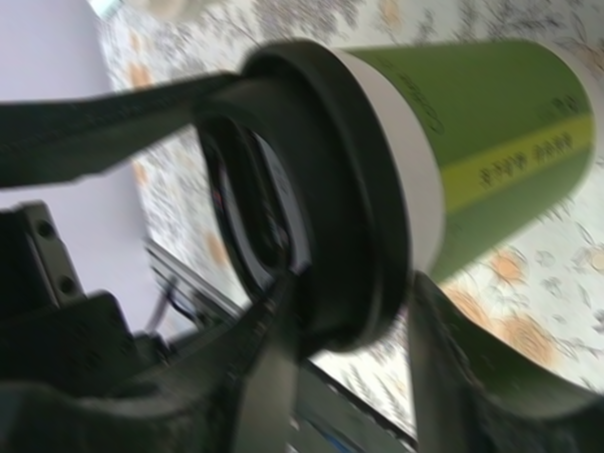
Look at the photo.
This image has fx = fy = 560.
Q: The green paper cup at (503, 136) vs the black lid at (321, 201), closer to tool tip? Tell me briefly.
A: The black lid.
